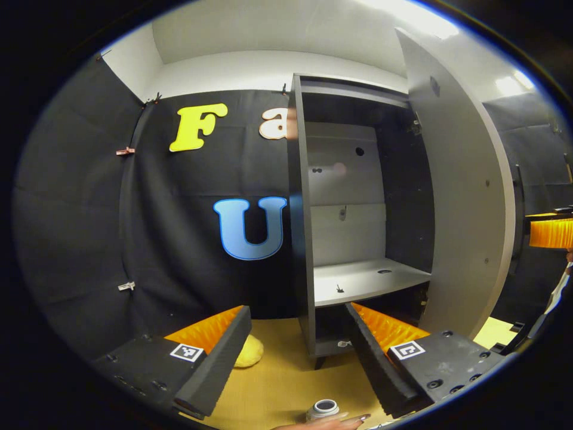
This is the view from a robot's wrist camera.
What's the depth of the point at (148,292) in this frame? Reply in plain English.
0.529 m from the camera.
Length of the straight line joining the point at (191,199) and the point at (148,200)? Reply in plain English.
Just about 0.183 m.
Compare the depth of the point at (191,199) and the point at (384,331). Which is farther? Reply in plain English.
The point at (191,199) is deeper.
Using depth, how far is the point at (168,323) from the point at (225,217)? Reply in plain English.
0.554 m
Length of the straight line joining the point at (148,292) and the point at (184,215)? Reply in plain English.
Roughly 0.391 m.
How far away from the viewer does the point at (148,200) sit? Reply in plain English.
Close to 0.533 m.
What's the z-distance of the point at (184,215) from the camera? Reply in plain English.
Maybe 0.532 m.
